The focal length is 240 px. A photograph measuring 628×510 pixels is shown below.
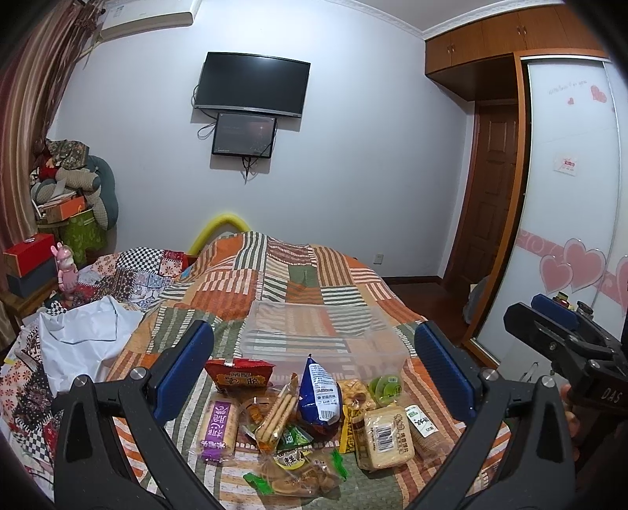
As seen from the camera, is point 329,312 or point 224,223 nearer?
point 329,312

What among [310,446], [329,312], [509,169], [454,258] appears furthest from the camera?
[454,258]

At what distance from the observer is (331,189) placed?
173.7 cm

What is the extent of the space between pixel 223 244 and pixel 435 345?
918 millimetres

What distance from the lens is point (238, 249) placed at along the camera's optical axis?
0.856m

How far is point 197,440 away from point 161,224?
1.638 m

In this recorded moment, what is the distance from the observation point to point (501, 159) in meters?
1.550

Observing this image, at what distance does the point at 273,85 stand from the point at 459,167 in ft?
6.161

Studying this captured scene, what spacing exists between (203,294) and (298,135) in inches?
52.12

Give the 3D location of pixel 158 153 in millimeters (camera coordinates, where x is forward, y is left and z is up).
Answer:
(1282, 1057, 676)

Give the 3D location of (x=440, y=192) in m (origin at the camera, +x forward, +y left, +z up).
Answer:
(2.032, -1.199, 0.583)

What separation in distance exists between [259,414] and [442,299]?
222.6 cm

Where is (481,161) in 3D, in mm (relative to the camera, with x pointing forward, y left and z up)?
(1780, -1596, 885)

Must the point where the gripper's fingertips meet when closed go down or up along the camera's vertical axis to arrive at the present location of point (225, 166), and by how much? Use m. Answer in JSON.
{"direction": "up", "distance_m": 0.614}

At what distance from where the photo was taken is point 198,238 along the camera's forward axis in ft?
5.094

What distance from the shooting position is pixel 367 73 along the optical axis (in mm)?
1466

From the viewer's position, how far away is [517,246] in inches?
40.17

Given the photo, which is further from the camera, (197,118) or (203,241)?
(203,241)

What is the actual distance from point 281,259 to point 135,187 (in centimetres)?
131.1

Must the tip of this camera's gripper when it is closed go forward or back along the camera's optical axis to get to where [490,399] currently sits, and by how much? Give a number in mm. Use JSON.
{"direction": "back", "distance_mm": 80}

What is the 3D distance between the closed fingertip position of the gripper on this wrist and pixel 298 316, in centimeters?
49.2

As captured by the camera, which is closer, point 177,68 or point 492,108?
point 177,68

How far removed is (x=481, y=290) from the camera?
1557mm

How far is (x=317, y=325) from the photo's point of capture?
575 mm

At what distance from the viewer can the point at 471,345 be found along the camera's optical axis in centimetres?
124.3

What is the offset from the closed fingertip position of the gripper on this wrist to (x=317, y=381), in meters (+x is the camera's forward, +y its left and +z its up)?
(0.134, -0.004, -0.121)

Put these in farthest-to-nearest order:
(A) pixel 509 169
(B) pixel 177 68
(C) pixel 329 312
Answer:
(A) pixel 509 169 → (B) pixel 177 68 → (C) pixel 329 312
